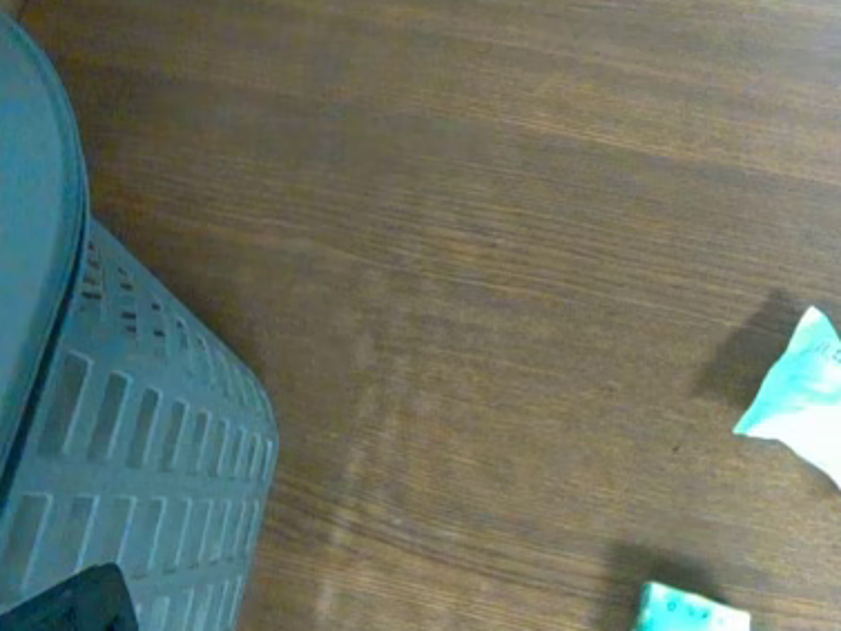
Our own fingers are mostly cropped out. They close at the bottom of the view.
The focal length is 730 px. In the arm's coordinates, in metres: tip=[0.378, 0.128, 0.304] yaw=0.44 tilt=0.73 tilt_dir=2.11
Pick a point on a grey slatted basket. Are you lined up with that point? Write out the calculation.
Grey slatted basket: at (30, 422)
Where the gripper would land if it went straight down: (541, 561)
Error right in the image ≈ -0.103 m
Error up in the image ≈ 0.031 m
Image right, in the arm's axes = (cos(yaw), sin(yaw)) = (cos(0.44), sin(0.44)) = (0.905, 0.426)
Image up, in the arm's axes = (-sin(yaw), cos(yaw)) = (-0.426, 0.905)
Move = error right · image right + error up · image up = -0.103 · (0.905, 0.426) + 0.031 · (-0.426, 0.905) = (-0.106, -0.016) m
Target = tip + move = (0.378, 0.128) + (-0.106, -0.016) = (0.272, 0.112) m
Length of the move = √((-0.106)² + (-0.016)²) = 0.107 m
Lined up (within 0.02 m)? 0.107 ≥ 0.02, so no
